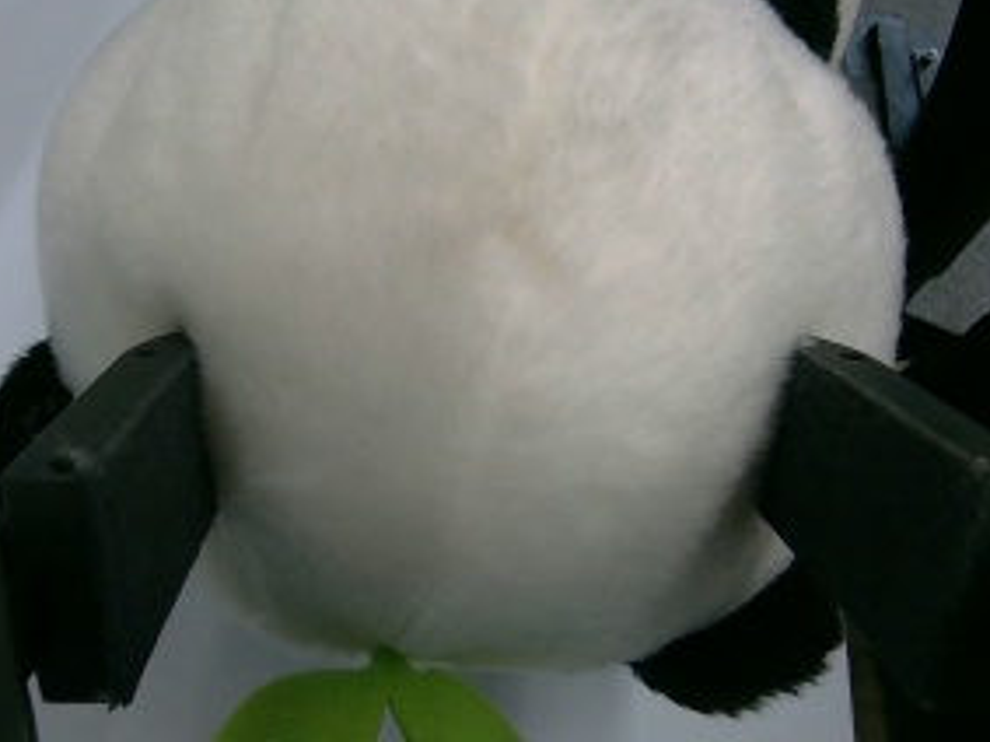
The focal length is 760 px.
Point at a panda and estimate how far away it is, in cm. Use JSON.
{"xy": [467, 285], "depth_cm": 7.4}
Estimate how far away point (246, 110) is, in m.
0.08
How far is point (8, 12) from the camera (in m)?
0.24
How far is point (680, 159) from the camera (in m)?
0.08
